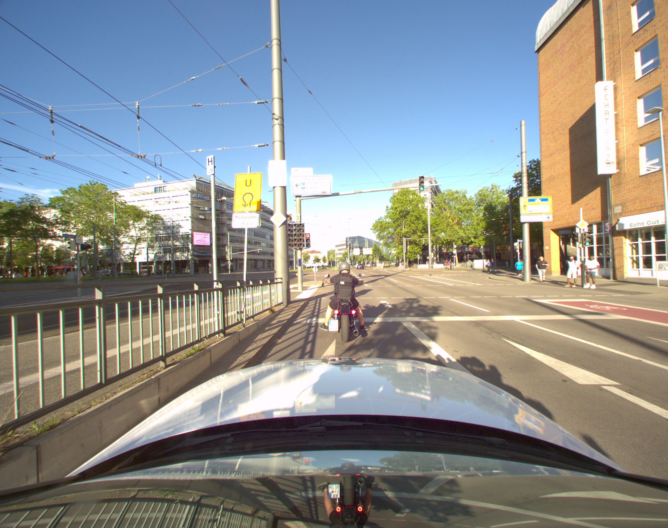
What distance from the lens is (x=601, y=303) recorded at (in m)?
8.83

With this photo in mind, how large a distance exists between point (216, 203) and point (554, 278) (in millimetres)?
22725

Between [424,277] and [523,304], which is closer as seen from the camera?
[523,304]

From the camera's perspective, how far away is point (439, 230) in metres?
60.3

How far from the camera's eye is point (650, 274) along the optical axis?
14358mm

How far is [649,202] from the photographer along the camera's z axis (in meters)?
14.1

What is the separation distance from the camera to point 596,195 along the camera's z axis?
56.0 ft

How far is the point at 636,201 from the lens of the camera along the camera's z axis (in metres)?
14.7

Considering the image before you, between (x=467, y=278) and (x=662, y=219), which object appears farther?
(x=467, y=278)

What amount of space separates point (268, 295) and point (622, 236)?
70.5ft

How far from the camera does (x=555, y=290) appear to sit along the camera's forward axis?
13.0 m

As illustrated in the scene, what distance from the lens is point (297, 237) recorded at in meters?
13.9

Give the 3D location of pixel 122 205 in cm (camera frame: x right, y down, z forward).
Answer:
(-4700, -1215, 5443)

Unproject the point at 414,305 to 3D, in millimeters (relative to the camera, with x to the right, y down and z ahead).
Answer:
(2737, 1524, 9088)

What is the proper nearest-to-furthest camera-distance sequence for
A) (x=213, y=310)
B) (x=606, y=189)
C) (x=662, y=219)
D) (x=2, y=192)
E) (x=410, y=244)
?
(x=213, y=310) < (x=662, y=219) < (x=606, y=189) < (x=2, y=192) < (x=410, y=244)

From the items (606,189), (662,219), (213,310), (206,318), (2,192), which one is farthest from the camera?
(2,192)

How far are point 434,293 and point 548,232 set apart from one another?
639 inches

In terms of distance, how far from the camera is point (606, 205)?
1648 cm

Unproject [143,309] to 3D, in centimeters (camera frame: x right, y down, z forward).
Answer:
(-200, 48, 255)

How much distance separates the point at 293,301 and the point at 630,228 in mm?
19956

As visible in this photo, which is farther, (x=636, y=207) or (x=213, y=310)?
(x=636, y=207)

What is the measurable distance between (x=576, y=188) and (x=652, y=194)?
489 centimetres

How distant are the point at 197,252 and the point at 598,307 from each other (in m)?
72.3
